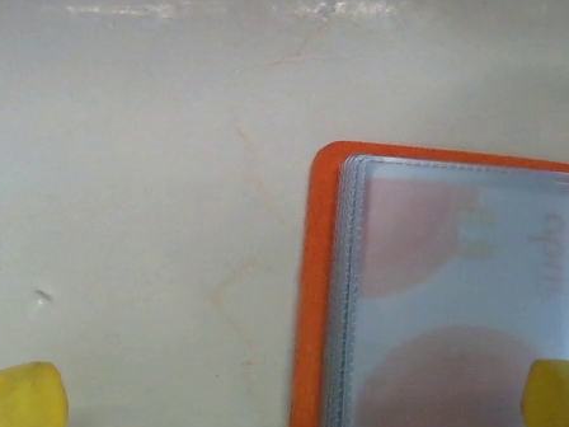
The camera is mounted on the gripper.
Query: Distance of the point at <344, 243> relative to the card holder seen at <450, 329> in inches? Number only.
Result: 1.3
Query: how far between the point at <47, 146> and the point at <20, 285>
Give it in inches. Number only.
Result: 1.3
Query: What's the depth to the card holder seen at <450, 329> in inches? Number only.
Result: 4.8
Query: I'd like the distance from the camera to the point at <276, 389>. Give it in inches. Number only.
Result: 4.6
Query: What's the distance between the point at <180, 281> and the point at <180, 70> in inches? Number only.
Result: 2.0
Query: From where this photo was taken, how far away is the point at <180, 70> in inches? Number only.
Result: 4.8
